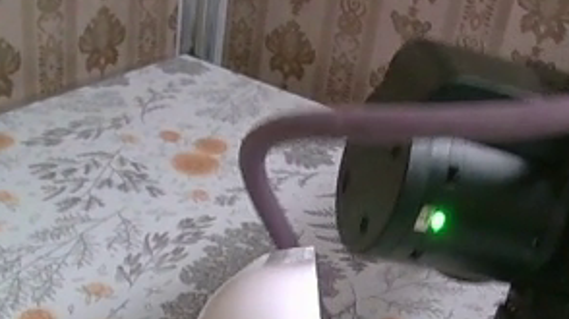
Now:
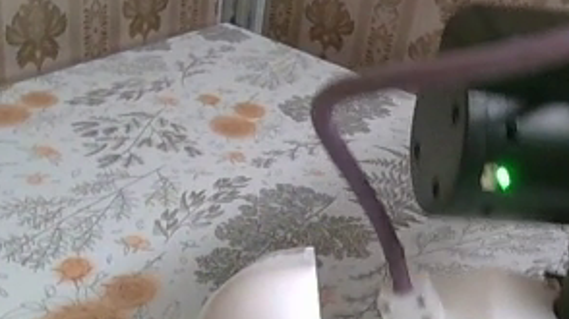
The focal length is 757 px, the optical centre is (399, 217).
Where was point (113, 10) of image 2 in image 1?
[68, 46]
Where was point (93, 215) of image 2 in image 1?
[53, 263]
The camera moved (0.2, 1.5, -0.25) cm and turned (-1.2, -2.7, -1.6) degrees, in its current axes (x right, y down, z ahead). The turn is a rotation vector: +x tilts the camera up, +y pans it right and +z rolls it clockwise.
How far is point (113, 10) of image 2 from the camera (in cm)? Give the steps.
Same point in image 1: (68, 46)
Lens distortion: small
Corrected for the turn = (68, 46) rotated by (1.2, 2.7, 1.6) degrees = (113, 24)
Disparity in y = 24 - 10 = 14 px
Pixels from centre = 24 - 217 = -193 px
Depth = (focal length × move down - pixels from centre × move ahead) / disparity = (757 × 1.5 - (-193) × (-0.25)) / 14 = (1135.5 - 48.25) / 14 = 1087.25 / 14 = 77.7 cm
